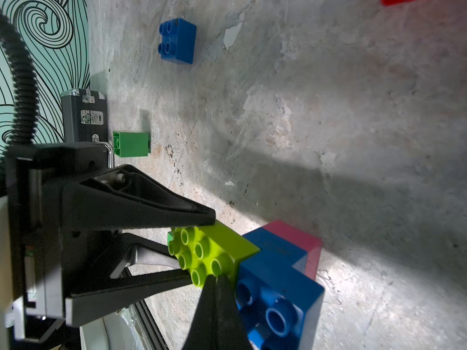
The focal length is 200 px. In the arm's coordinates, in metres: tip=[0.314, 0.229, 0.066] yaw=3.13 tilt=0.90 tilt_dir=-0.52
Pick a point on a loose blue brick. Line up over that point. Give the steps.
Loose blue brick: at (177, 41)
Where the gripper would land: (282, 245)
Error right in the picture ≈ -0.100 m
Error up in the picture ≈ 0.159 m
Picture right, in the arm's axes = (cos(yaw), sin(yaw)) = (cos(3.13), sin(3.13)) = (-1.000, 0.012)
Picture up, in the arm's axes = (-sin(yaw), cos(yaw)) = (-0.012, -1.000)
Move = error right × picture right + error up × picture up = -0.100 × (-1.000, 0.012) + 0.159 × (-0.012, -1.000) = (0.098, -0.160) m
New position = tip + move = (0.314, 0.229) + (0.098, -0.160) = (0.412, 0.069) m
Length of the move = √(0.098² + (-0.160)²) = 0.188 m
Lined up before moving (within 0.02 m)? 0.188 ≥ 0.02, so no
